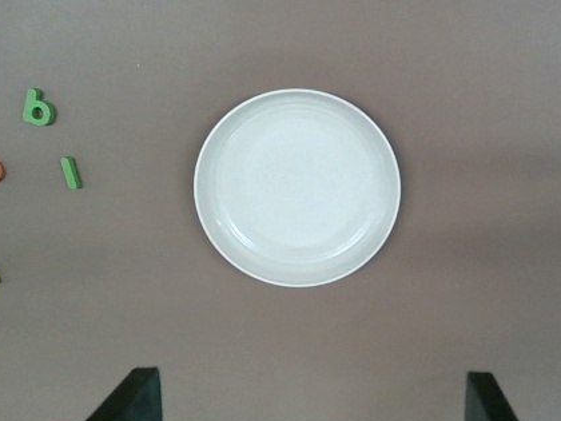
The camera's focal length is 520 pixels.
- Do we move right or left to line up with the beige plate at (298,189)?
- Confirmed: left.
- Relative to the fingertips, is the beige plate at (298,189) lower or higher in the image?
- The beige plate at (298,189) is higher in the image.
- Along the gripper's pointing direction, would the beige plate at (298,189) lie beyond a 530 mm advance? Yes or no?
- no
